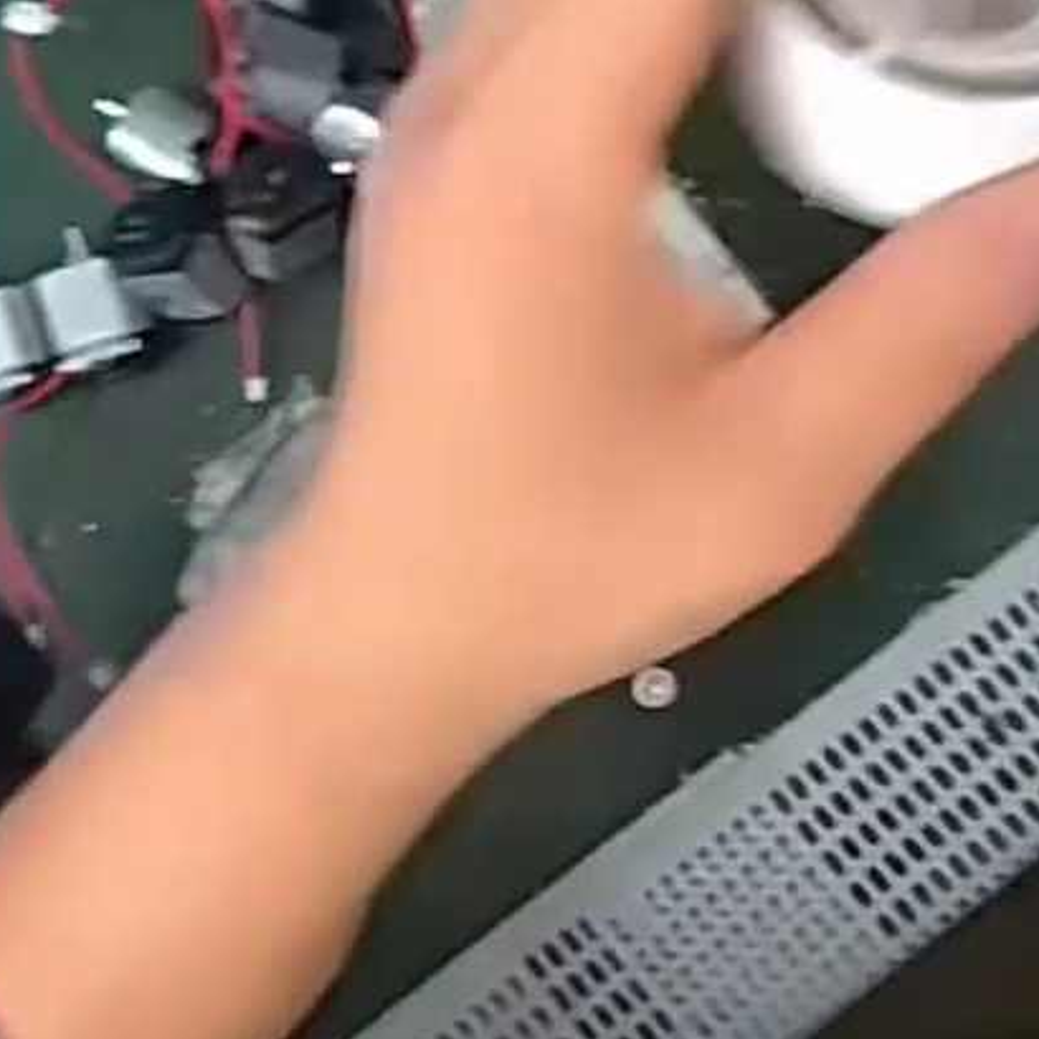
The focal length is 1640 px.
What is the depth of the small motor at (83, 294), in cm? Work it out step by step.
Edge pixels: (67, 234), (139, 352)
Actual span ~ 2.6 cm
Span in pixels = sqrt((139 - 67)**2 + (352 - 234)**2) = 138 px
Depth = focal length * actual span / span in pixels = 1640 * 2.6 / 138 = 30.9 cm
